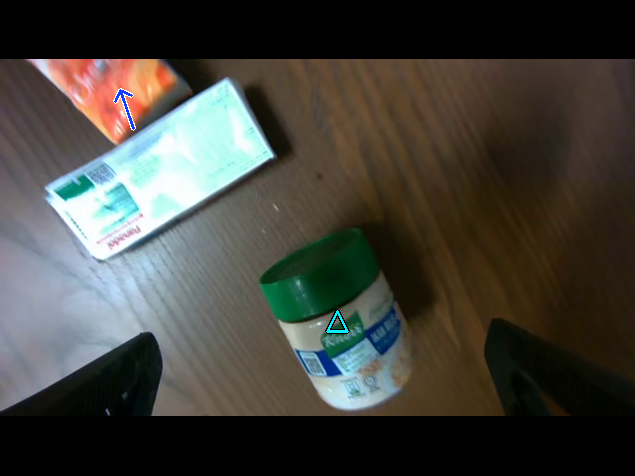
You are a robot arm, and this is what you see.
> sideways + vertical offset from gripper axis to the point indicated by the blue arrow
I'd say 105 millimetres to the left and 71 millimetres up.
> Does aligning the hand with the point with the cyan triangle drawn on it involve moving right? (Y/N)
Y
